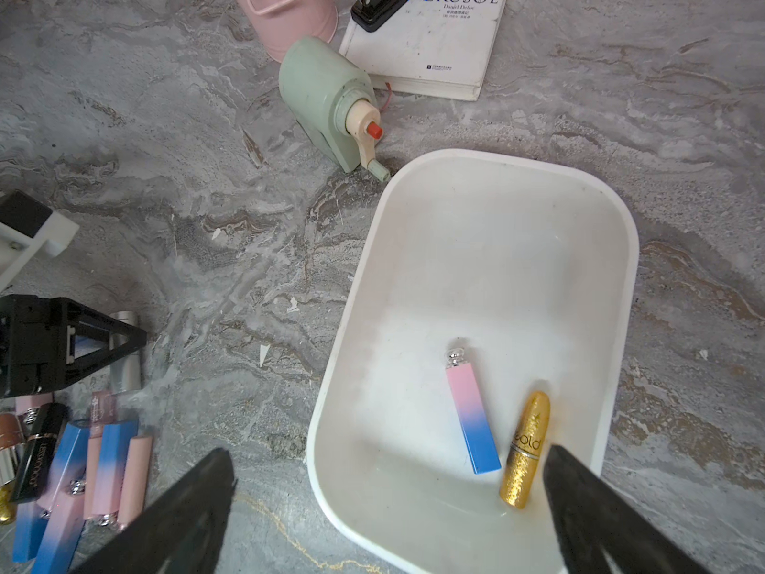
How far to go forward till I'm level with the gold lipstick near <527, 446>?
Close to 9 centimetres.
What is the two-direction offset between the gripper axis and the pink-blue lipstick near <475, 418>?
The in-plane displacement from the gripper axis to the pink-blue lipstick near <475, 418> amounts to 6 centimetres to the right and 10 centimetres down.
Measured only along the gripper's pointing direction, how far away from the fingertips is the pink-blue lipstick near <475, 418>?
It's 11 centimetres.
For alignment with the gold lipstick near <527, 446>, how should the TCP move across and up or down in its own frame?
Aligning the claw with the gold lipstick near <527, 446> in the gripper's frame takes 9 centimetres to the right and 11 centimetres down.
